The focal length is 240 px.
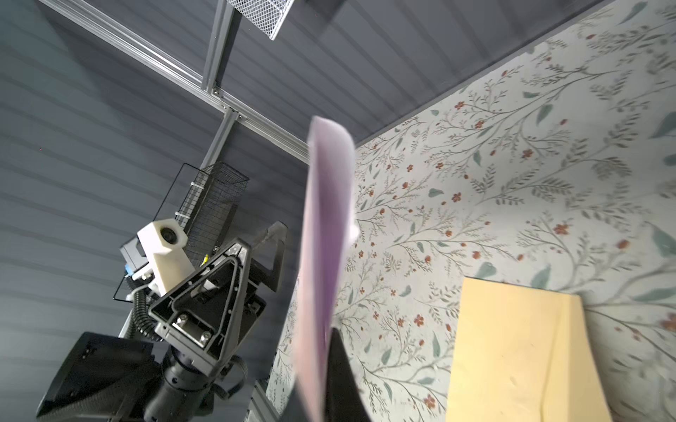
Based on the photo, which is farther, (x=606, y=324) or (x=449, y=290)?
(x=449, y=290)

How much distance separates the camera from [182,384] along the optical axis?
0.716 ft

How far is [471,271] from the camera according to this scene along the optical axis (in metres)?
0.339

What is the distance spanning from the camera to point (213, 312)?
0.182m

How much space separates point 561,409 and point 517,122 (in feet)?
1.117

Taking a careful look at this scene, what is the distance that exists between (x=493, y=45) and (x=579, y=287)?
41.4 cm

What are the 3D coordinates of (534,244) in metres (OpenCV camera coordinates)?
(0.257, 0.045, 0.291)

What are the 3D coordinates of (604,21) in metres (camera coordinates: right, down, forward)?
(0.376, -0.232, 0.319)

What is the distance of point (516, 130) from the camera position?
362 millimetres

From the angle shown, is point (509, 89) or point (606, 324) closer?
point (606, 324)

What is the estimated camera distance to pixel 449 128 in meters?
0.475

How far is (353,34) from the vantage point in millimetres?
494

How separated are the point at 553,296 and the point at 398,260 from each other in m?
0.224

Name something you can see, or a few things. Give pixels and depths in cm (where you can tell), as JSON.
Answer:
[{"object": "letter", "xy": [327, 226]}, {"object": "tan envelope", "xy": [519, 351], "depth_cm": 26.6}]

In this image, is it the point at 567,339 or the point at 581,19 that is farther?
the point at 581,19

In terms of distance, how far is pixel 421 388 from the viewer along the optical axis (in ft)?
1.100

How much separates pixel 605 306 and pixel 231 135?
0.875 m

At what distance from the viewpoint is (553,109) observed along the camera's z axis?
330 millimetres
